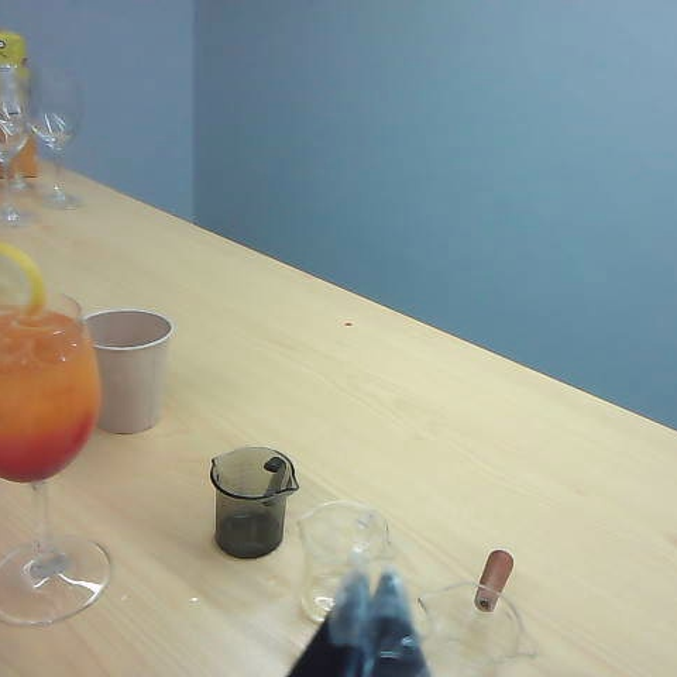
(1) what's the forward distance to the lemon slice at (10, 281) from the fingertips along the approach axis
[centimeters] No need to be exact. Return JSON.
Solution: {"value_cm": 25}
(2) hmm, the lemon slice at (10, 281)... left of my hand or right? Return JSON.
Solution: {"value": "left"}
